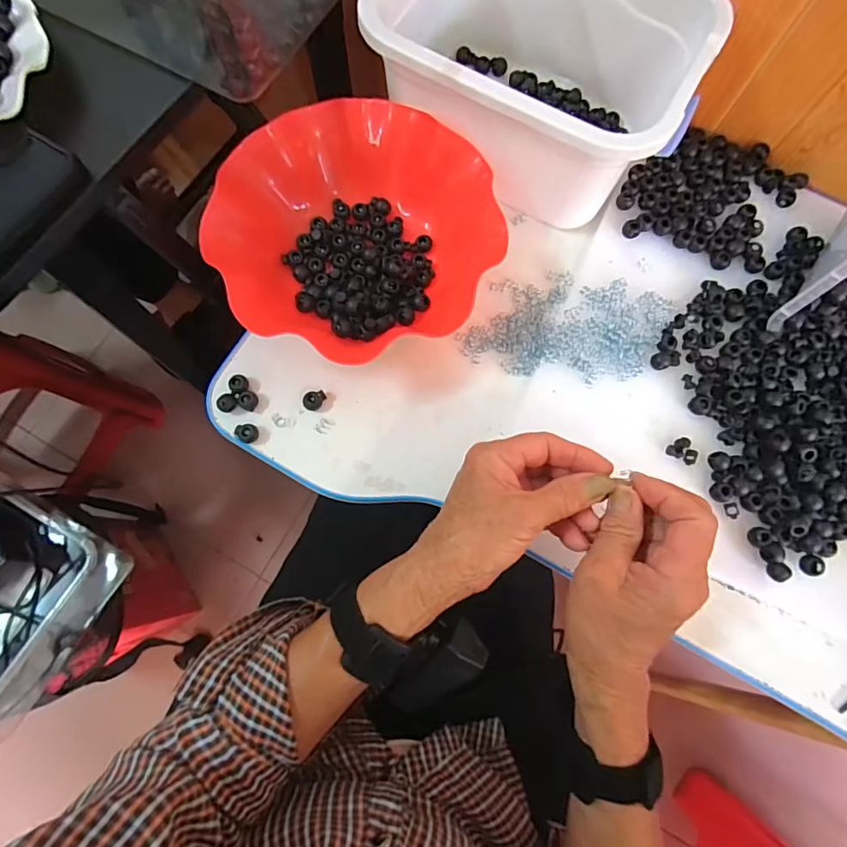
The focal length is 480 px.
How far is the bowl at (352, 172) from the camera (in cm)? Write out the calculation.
Edge pixels: (199, 232), (507, 232)
Physical span ≈ 25.7 cm
Span in the image = 507 - 199 = 308 px
Distance from the camera = focal length · physical span / span in the image = 480 · 25.7 / 308 = 40.1 cm
